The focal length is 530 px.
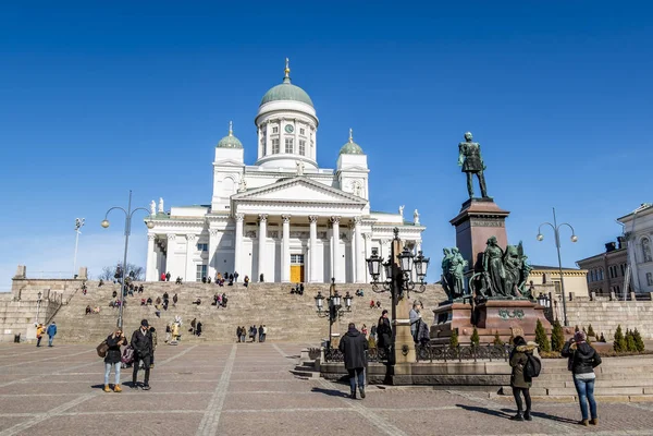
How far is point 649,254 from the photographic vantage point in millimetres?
64312

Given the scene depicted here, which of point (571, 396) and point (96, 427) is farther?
point (571, 396)

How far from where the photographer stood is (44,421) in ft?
29.7

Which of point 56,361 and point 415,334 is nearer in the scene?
point 415,334

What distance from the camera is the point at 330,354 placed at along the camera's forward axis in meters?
15.5

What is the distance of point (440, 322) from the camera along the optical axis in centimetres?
1616

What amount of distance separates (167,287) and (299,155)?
3426 cm

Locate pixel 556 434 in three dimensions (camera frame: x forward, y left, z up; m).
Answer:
(7.98, -3.44, -3.23)

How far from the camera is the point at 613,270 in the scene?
254 feet

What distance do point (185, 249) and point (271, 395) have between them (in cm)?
5639

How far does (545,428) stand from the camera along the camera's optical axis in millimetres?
8359

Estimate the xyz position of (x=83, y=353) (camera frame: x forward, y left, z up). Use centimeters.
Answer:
(2634, 1202, -670)

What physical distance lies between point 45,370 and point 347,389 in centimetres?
1145

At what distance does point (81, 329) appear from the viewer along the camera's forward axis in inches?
1421

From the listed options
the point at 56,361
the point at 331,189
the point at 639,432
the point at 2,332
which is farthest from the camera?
the point at 331,189

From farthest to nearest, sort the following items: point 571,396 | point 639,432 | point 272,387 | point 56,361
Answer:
point 56,361 > point 272,387 > point 571,396 > point 639,432

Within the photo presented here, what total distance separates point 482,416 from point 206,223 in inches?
2352

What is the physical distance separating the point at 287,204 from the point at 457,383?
49.0m

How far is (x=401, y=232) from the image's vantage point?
7075cm

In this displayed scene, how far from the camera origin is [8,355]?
25.0m

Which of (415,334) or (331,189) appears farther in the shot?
(331,189)

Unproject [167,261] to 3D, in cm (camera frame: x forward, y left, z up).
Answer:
(6575, 1967, -530)

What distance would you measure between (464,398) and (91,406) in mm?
7653
